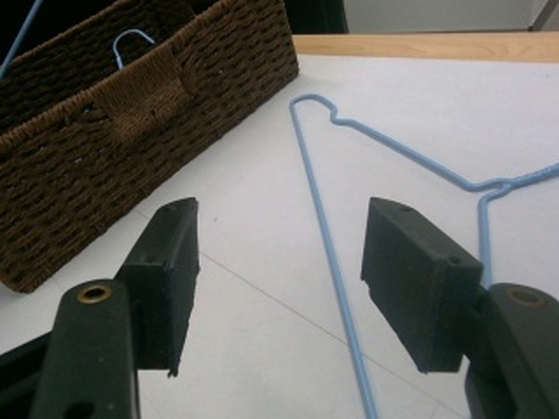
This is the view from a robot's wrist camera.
How far from the camera would you say pixel (x=285, y=391) is? I need it in centimeters. Roughly is fine. Use a full sentence. Seen from the camera, pixel (x=285, y=391) lies at a depth of 20 cm.
What's the length of the vector from pixel (x=257, y=182) to pixel (x=535, y=191)? I need it in centimeters. Roughly is fine. Use a full sentence. The actual distance between pixel (x=257, y=182) and pixel (x=535, y=191) is close to 19 cm.
What distance is pixel (x=233, y=337) from the camera at? I need it in centimeters. Roughly is fine. Use a full sentence. Pixel (x=233, y=337) has a depth from the camera of 23 cm.
What's the depth to pixel (x=535, y=191)? I need it in centimeters. Roughly is fine. Use a full sentence. Pixel (x=535, y=191) appears at a camera distance of 25 cm.
Depth reading at pixel (x=404, y=74)? I need it in centimeters. Roughly is fine. Use a full sentence. Relative to the camera, pixel (x=404, y=74) sits at a depth of 38 cm.
How distant is pixel (x=285, y=391) from pixel (x=198, y=126)? I need it in centimeters. Roughly is fine. Use a full sentence. Pixel (x=198, y=126) and pixel (x=285, y=391) are 27 cm apart.
Tell me how far into the scene pixel (x=545, y=20) sits, measured from the camera. I need it in centimeters. Roughly is fine. Use a full sentence. In this image, the depth of pixel (x=545, y=20) is roughly 159 cm.
the depth at pixel (x=198, y=126)? I need it in centimeters. Roughly is fine. Use a full sentence. As far as I can tell, pixel (x=198, y=126) is 38 cm from the camera.
